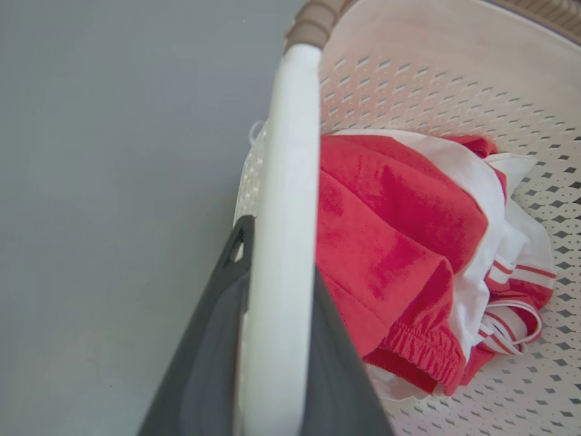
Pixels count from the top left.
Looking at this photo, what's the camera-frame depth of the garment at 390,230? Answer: 0.150 meters
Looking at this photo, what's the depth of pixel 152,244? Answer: 0.193 meters
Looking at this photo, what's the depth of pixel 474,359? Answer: 0.221 meters
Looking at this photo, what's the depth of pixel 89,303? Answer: 0.173 meters
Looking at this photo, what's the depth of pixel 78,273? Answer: 0.171 meters
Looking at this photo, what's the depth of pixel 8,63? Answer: 0.159 meters
